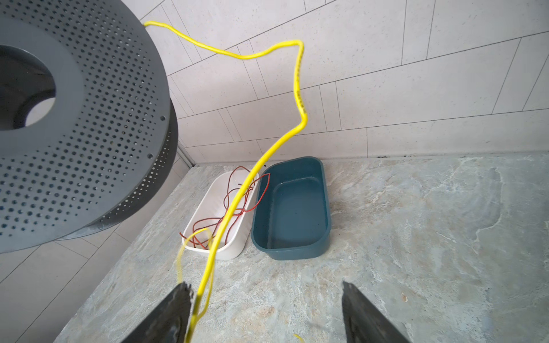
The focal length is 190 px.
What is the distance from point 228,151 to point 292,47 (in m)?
0.43

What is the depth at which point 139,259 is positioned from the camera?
59.2 cm

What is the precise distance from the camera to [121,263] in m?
0.61

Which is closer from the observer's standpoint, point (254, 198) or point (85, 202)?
point (85, 202)

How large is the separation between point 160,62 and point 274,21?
1.148ft

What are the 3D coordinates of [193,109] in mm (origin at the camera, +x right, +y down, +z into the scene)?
(-249, -247, 673)

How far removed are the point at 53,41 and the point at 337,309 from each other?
1.421 feet

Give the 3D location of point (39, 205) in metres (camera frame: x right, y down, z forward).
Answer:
(-0.144, 0.012, 0.123)

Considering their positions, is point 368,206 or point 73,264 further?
point 73,264

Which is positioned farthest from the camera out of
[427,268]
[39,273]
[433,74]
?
[39,273]

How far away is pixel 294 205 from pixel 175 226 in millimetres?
399

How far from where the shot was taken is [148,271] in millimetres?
546

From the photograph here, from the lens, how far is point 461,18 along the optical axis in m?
0.30

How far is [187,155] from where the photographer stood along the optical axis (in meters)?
0.89

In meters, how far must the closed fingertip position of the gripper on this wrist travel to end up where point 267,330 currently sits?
0.31

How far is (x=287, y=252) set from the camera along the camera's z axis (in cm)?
35.8

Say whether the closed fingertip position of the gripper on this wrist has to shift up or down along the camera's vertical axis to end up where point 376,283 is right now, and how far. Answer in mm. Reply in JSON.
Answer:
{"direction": "down", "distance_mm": 104}

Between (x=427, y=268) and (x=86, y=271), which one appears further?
(x=86, y=271)

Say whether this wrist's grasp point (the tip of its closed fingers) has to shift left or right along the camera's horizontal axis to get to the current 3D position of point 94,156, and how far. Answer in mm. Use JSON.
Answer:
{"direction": "left", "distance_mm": 118}

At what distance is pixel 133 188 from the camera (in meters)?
0.14

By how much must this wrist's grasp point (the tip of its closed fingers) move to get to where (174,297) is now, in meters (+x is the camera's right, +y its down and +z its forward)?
(-0.038, -0.005, -0.011)

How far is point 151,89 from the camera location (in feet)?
0.50

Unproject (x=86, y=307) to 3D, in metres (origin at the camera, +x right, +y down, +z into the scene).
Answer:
(-0.505, 0.324, 0.544)

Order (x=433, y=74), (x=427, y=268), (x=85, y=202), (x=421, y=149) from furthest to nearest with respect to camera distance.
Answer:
(x=421, y=149) > (x=433, y=74) > (x=427, y=268) > (x=85, y=202)

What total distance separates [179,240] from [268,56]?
528mm

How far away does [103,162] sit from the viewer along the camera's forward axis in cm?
13.8

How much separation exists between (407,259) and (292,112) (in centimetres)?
40.7
